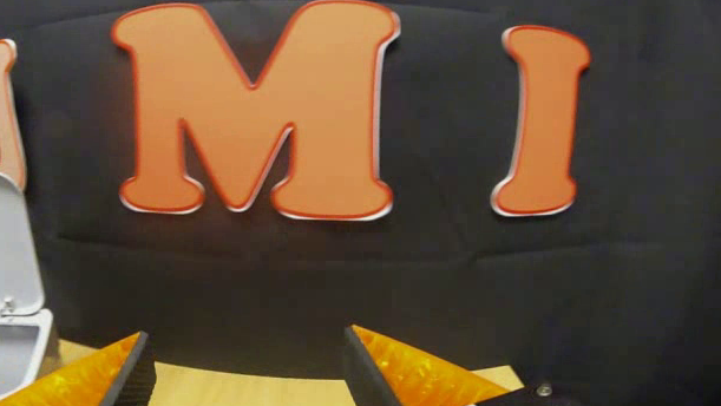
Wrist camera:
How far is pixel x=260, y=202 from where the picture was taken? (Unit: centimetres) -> Looks like 46.8 centimetres.
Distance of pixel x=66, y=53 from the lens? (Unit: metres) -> 0.376 metres from the camera.
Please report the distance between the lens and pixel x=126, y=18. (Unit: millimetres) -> 365 millimetres.
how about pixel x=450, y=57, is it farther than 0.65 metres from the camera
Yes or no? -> no
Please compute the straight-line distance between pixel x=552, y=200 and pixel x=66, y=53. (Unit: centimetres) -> I get 74.1 centimetres.
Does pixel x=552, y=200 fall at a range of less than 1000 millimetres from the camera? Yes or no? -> yes
